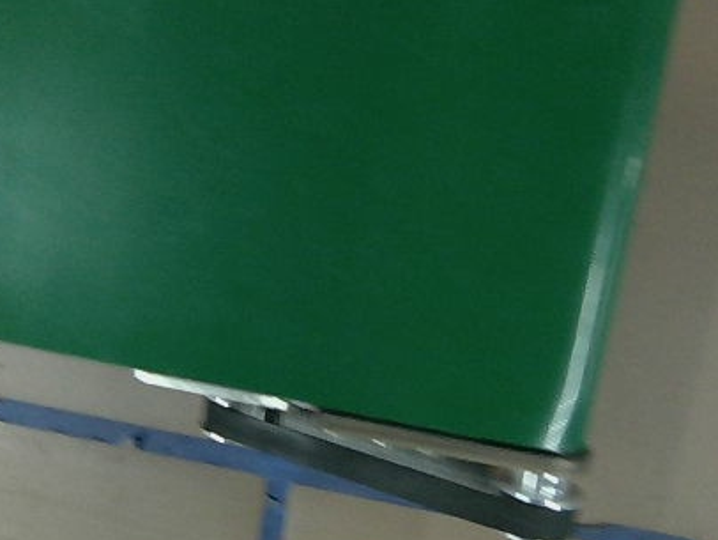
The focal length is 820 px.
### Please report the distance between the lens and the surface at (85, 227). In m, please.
About 0.240 m.

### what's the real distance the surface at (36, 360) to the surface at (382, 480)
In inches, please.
Approximately 6.0 in.

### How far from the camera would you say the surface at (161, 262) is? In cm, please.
Roughly 23.9 cm from the viewpoint.

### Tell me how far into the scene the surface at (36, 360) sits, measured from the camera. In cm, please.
Somewhere near 32.7 cm.

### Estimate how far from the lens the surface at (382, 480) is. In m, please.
0.271 m, roughly.

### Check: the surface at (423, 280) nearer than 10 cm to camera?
no

